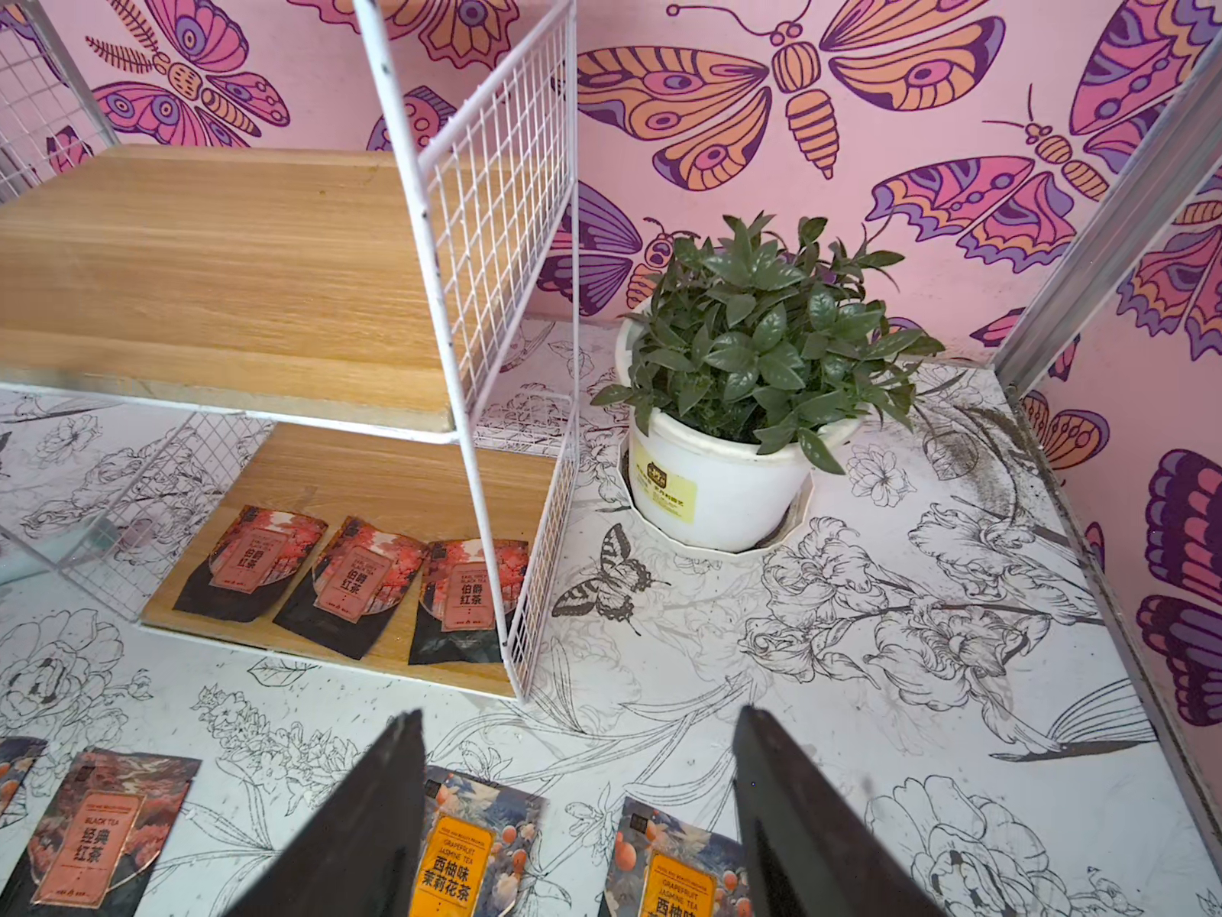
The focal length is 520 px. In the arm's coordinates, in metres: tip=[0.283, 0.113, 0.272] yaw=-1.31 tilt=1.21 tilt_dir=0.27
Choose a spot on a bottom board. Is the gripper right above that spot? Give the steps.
Bottom board: pixel (398, 477)
Going straight down, the gripper lands at: (590, 889)
Offset right in the picture ≈ -0.170 m
Offset up in the picture ≈ 0.264 m
Picture right, in the arm's axes = (cos(yaw), sin(yaw)) = (cos(-1.31), sin(-1.31)) = (0.258, -0.966)
Picture up, in the arm's axes = (-sin(yaw), cos(yaw)) = (0.966, 0.258)
Move = offset right × picture right + offset up × picture up = -0.170 × (0.258, -0.966) + 0.264 × (0.966, 0.258) = (0.211, 0.232) m
New position = tip + move = (0.283, 0.113) + (0.211, 0.232) = (0.494, 0.345) m
Length of the move = √(0.211² + 0.232²) = 0.314 m
Lined up (within 0.02 m)? 0.314 ≥ 0.02, so no
